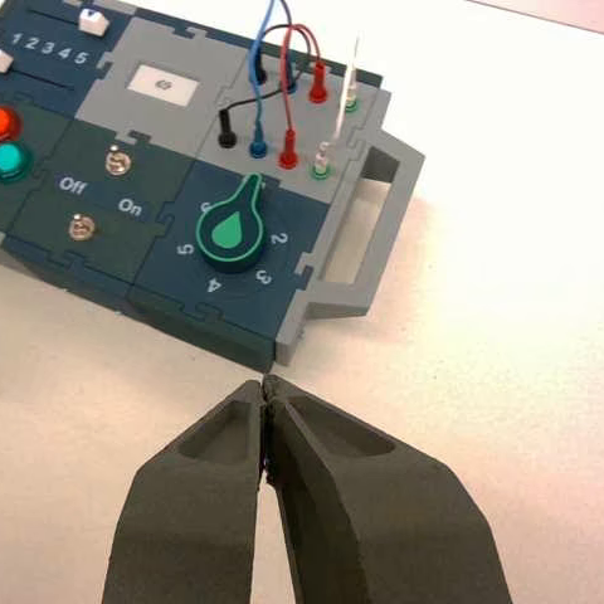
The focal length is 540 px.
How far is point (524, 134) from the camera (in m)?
0.453
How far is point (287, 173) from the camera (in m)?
0.365
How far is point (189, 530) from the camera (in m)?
0.071
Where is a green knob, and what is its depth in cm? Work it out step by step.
Location: (229, 233)
Edges: (197, 224), (263, 222)
Size in the image = sqrt((263 - 197)^2 + (224 - 222)^2) = 66 px
Actual size: about 4.1 cm
Depth = focal length * actual size / size in the image = 540 * 4.1 / 66 = 33.5 cm
